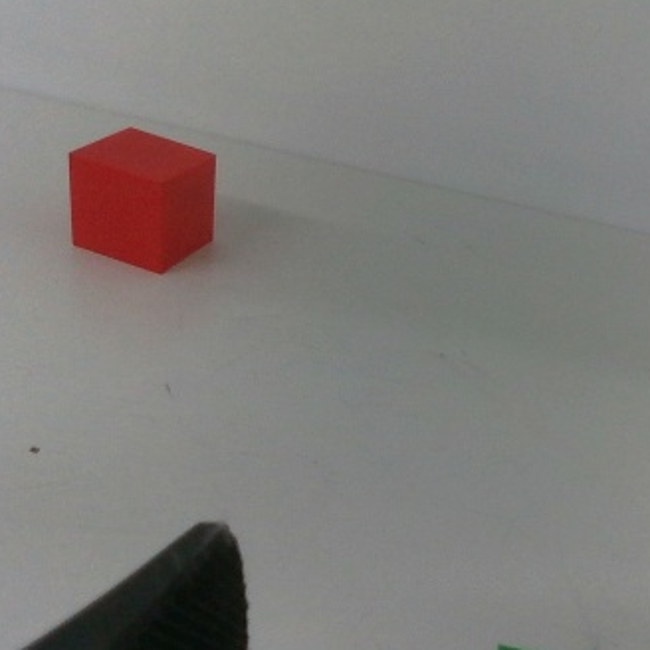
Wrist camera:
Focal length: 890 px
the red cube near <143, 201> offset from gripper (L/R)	Left: 167 mm.
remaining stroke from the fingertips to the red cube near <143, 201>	336 mm.
